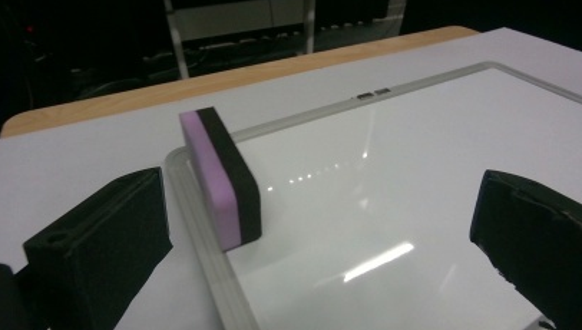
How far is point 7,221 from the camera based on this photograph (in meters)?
0.234

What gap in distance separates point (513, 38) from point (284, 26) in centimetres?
152.2

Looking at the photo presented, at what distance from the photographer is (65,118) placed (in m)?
0.382

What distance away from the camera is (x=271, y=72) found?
0.479 meters

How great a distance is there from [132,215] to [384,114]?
0.990 ft

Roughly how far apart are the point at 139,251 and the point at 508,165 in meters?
0.303

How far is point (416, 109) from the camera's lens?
340 millimetres

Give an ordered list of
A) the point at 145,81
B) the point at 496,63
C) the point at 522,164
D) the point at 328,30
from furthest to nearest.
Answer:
the point at 328,30 > the point at 145,81 > the point at 496,63 > the point at 522,164

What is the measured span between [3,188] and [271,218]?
0.768 ft

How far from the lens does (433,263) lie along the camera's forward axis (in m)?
0.200

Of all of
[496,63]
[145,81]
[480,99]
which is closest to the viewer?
[480,99]

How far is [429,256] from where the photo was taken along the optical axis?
20.4 cm

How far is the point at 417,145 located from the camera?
0.292 metres

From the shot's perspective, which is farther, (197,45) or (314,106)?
(197,45)

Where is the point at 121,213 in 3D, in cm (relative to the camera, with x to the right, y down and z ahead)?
(-3.8, 1.1, 6.8)

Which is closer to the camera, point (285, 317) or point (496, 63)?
point (285, 317)

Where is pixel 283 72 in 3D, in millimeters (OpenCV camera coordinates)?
(-12, -142, 478)

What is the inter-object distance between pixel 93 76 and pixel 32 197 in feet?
5.766

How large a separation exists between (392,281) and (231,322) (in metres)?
0.098

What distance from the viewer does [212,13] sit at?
1.661m

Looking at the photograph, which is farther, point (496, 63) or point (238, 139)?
point (496, 63)

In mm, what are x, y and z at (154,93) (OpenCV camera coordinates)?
(-190, -98, 430)

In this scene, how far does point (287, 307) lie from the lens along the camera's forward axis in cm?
17.8
